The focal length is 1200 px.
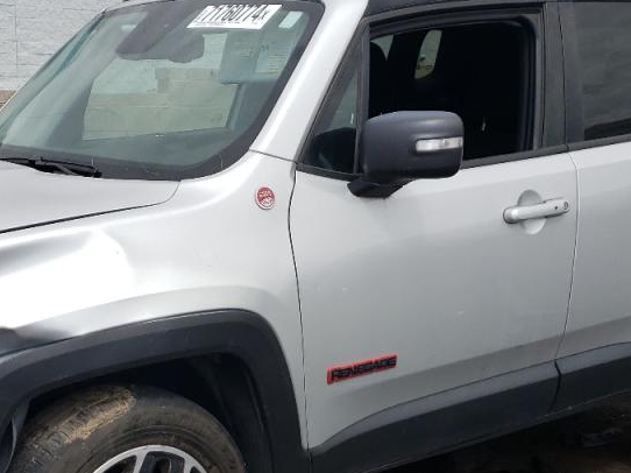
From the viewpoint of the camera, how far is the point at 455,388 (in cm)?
392

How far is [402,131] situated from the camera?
134 inches

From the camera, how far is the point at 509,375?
4098mm

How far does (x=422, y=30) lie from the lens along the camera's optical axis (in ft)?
13.4

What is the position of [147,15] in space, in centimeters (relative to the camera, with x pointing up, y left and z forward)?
(77, 59, 429)

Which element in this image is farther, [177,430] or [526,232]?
[526,232]

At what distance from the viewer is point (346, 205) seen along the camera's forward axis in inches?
140

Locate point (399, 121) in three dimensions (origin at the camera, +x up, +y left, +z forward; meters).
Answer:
(0.32, -0.24, 3.42)

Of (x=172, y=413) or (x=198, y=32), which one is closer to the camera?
(x=172, y=413)

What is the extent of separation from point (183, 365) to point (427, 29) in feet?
4.82

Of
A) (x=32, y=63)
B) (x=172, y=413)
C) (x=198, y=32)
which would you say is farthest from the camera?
(x=32, y=63)

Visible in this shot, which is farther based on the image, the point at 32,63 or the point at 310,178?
the point at 32,63

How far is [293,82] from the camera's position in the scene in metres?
3.59

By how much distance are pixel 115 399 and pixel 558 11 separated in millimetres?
2222

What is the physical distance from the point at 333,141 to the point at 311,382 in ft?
2.37

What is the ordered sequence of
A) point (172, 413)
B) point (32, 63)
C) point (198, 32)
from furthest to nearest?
point (32, 63), point (198, 32), point (172, 413)

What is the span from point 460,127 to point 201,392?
3.46ft

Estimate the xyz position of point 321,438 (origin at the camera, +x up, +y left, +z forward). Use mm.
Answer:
(-602, -19, 3542)

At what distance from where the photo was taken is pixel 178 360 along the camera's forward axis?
3.30 metres

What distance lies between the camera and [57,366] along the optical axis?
2879 millimetres

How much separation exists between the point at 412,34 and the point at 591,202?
858 millimetres

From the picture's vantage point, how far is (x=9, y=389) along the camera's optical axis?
2789 mm

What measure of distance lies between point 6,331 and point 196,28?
1553 mm
